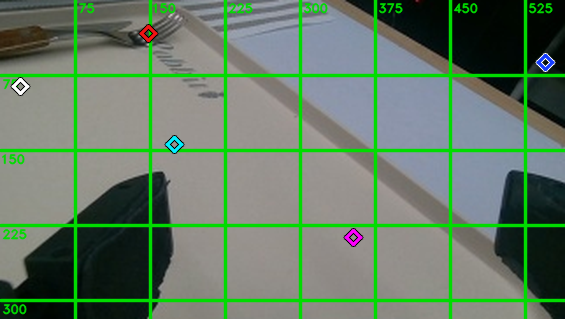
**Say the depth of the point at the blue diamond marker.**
55.7 inches

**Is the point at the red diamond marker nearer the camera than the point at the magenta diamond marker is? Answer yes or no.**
no

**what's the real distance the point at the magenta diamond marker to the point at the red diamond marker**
9.1 inches

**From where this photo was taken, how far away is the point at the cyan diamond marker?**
9.2 inches

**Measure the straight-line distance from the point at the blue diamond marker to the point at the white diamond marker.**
66.6 inches

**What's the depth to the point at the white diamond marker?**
9.4 inches

